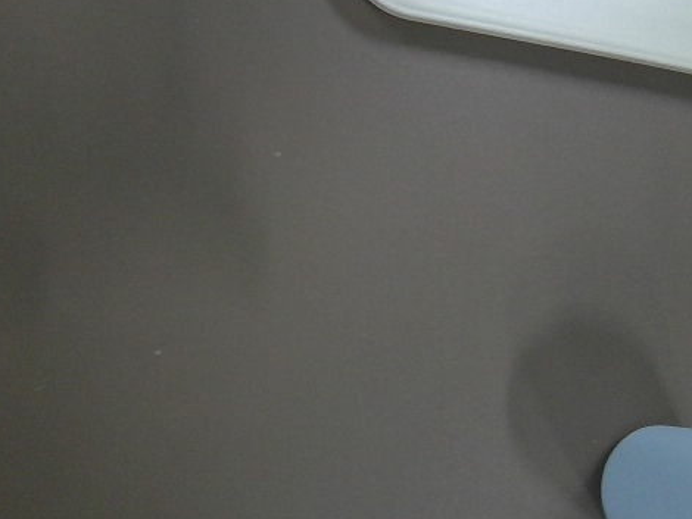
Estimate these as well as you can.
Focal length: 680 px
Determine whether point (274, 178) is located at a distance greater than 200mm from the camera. yep
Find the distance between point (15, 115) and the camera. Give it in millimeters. approx. 267mm
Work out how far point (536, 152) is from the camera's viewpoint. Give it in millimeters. approx. 306mm
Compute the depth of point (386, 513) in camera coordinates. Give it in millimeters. approx. 288mm
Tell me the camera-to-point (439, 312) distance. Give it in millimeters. approx. 295mm
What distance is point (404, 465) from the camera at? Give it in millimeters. approx. 290mm
